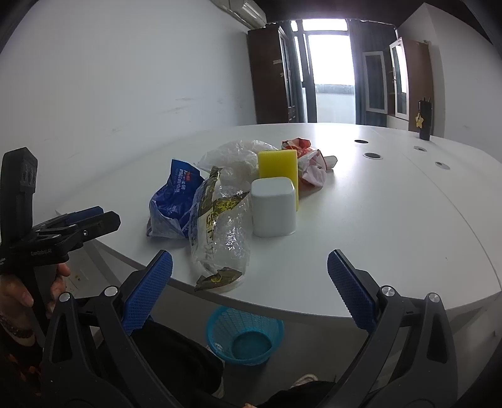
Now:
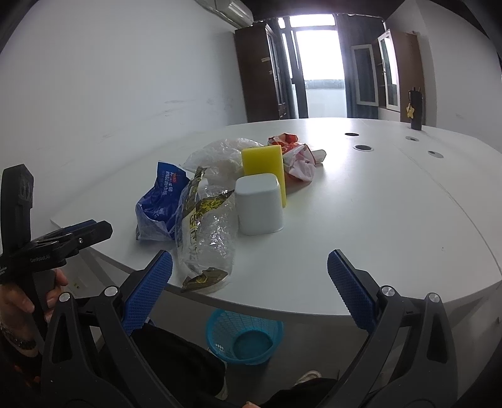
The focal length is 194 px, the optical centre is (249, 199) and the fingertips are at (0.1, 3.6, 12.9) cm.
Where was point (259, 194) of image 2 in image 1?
[274, 197]
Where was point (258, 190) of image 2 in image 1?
[274, 193]
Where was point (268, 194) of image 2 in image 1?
[284, 197]
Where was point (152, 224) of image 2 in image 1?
[166, 222]
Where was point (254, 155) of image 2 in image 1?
[270, 159]
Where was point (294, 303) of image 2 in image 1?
[300, 303]
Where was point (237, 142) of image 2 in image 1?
[252, 144]
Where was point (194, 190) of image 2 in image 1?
[210, 190]
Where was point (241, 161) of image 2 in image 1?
[256, 163]
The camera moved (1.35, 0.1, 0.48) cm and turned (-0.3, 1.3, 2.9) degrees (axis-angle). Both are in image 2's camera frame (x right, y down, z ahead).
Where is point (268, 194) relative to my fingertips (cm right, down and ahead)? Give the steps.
In image 1: (284, 197)
Lens distortion: small
Corrected for the turn = (284, 197) rotated by (0.3, -1.3, -2.9) degrees = (279, 194)
Disparity in x = 279 - 268 = 11 px
Pixels from centre = 279 - 249 = 30 px
Depth = (focal length * move right - pixels from centre * move ahead) / disparity = (194 * 1.35 - 30 * 0.48) / 11 = (261.9 - 14.4) / 11 = 247.5 / 11 = 22.5 cm
Right of the camera = (x - centre x) * depth / focal length = (268 - 249) * 22.5 / 194 = 2.2 cm
Down from the camera = (y - centre y) * depth / focal length = (194 - 199) * 22.5 / 194 = -0.6 cm
Offset = (right, down, depth) - fingertips = (2.2, -0.6, 22.5) - (0.1, 3.6, 12.9) = (2.1, -4.2, 9.6) cm
Is that point where the fingertips would close? no
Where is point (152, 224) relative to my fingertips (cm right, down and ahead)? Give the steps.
In image 1: (166, 222)
Lens distortion: too large to triangulate
Depth ~ 22.3 cm
Right of the camera ~ -12.4 cm
Down from the camera ~ 3.3 cm
Offset = (right, down, depth) - fingertips = (-12.4, 3.3, 22.3) - (0.1, 3.6, 12.9) = (-12.5, -0.3, 9.4) cm
Is that point where the fingertips would close? no
